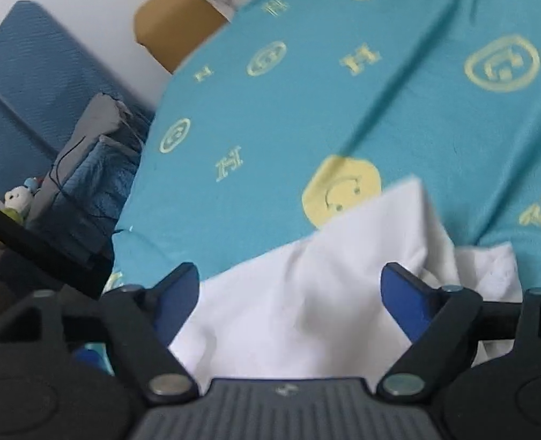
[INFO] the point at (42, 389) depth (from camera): 5 centimetres
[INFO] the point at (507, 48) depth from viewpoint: 31 centimetres
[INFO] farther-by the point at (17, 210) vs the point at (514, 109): 88 centimetres
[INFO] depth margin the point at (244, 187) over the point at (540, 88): 17 centimetres
